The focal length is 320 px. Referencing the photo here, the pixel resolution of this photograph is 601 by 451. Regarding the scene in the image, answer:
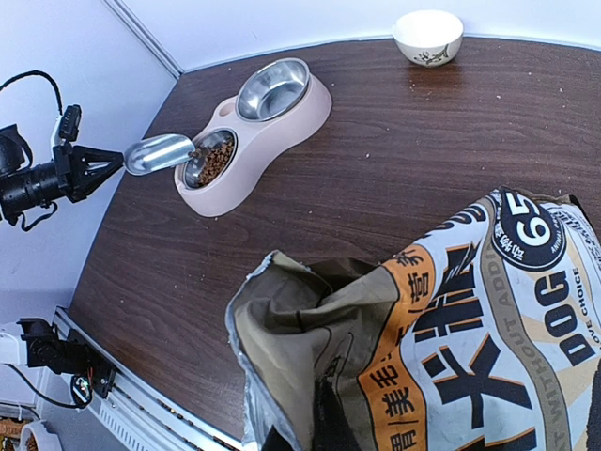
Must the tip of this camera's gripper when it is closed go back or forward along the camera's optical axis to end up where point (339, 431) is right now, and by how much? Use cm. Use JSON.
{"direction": "back", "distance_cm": 2.9}

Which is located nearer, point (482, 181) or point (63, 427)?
point (482, 181)

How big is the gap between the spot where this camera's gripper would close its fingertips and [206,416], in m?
0.362

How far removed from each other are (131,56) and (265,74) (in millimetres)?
480

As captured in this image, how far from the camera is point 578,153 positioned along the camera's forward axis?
307mm

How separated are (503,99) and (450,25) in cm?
15.3

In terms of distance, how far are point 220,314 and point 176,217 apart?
0.697 feet

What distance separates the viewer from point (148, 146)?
446 mm

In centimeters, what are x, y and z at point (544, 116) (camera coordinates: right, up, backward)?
(34.1, 15.3, -34.8)

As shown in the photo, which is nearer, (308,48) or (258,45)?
(308,48)

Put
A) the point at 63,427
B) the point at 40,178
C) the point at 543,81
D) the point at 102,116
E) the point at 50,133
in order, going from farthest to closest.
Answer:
the point at 102,116 → the point at 50,133 → the point at 63,427 → the point at 543,81 → the point at 40,178

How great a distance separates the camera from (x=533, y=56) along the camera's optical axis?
390 mm

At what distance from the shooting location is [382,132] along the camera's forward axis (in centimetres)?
44.0

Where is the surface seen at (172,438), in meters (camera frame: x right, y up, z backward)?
(-0.191, -0.309, -0.359)

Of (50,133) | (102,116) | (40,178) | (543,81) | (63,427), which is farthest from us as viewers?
(102,116)

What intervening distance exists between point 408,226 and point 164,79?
32.00 inches

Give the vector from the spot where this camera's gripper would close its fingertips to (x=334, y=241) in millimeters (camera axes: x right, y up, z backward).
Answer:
(36, 33, -307)

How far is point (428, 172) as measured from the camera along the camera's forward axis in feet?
1.271

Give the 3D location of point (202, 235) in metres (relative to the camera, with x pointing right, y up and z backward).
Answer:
(-0.164, -0.019, -0.493)

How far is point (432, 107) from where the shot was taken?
0.425m

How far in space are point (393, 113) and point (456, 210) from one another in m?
0.184

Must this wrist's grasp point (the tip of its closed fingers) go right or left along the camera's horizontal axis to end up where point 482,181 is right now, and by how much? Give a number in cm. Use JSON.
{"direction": "right", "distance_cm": 21.9}

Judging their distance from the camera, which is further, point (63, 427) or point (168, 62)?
point (168, 62)

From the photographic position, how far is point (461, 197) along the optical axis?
0.356 metres

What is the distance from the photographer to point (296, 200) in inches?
17.64

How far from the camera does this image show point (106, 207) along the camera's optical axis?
26.25 inches

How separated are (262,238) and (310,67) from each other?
35.9 centimetres
